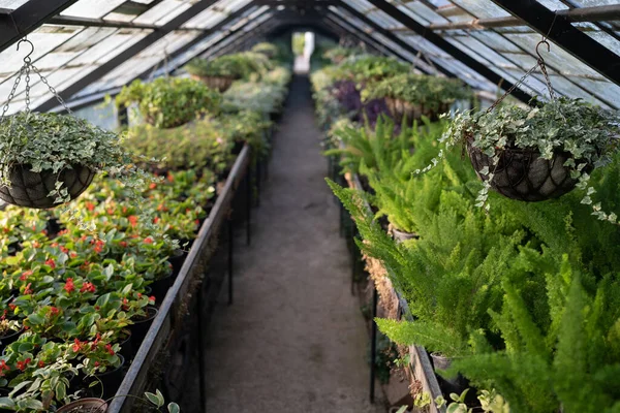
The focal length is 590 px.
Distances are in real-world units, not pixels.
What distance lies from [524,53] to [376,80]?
2571 mm

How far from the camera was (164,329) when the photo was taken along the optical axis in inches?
96.0

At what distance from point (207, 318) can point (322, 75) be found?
892 centimetres

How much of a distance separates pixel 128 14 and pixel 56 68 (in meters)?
0.55

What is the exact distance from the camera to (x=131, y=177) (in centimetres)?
220

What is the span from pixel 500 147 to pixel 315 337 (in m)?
2.77

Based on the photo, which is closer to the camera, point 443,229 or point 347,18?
point 443,229

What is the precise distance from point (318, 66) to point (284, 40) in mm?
4110

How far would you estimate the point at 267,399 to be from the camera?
136 inches

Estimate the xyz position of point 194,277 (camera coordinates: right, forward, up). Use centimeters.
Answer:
(-60, 309, -37)

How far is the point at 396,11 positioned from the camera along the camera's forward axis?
4145mm

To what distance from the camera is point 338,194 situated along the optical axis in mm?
2295

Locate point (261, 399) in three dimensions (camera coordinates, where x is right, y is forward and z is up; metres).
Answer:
(-0.28, 3.45, -1.12)

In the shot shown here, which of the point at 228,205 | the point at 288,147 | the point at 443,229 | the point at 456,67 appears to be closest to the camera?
the point at 443,229

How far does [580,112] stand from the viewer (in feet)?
5.93

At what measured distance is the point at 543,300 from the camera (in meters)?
1.84

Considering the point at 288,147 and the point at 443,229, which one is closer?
the point at 443,229

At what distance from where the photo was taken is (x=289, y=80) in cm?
1681

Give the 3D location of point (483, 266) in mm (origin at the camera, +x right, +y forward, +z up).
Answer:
(587, 2010, -205)

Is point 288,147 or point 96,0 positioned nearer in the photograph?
point 96,0

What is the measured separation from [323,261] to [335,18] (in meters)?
5.07

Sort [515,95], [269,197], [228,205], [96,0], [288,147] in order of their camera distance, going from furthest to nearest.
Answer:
1. [288,147]
2. [269,197]
3. [228,205]
4. [515,95]
5. [96,0]

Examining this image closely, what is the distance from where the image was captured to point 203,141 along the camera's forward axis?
5.25m
